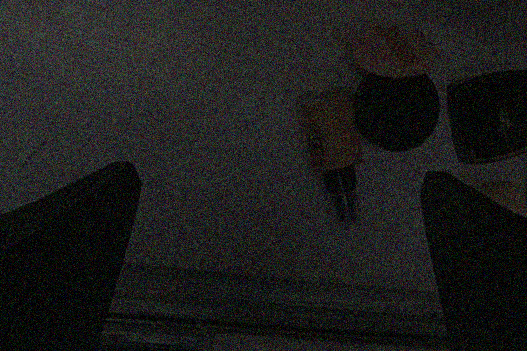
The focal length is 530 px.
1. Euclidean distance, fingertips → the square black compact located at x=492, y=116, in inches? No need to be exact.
Looks like 11 inches.
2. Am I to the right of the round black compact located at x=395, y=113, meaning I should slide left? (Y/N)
N.
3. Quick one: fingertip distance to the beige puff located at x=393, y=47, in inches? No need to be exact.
approx 9 inches
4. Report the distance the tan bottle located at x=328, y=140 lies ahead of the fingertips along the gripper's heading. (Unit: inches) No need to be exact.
5 inches from the fingertips.
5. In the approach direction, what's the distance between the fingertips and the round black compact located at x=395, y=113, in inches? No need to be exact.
Close to 6 inches.
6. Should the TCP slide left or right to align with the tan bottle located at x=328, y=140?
Right, no doubt.
